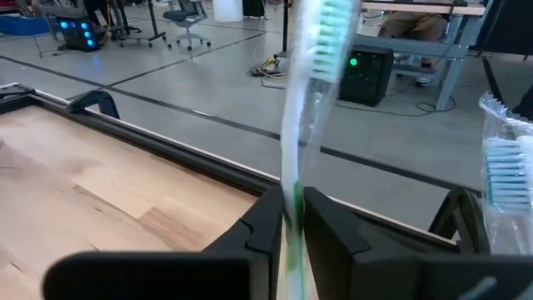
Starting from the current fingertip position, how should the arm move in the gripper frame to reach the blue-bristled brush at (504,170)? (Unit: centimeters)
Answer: 8.6 to the right, 1.0 up and 0.4 forward
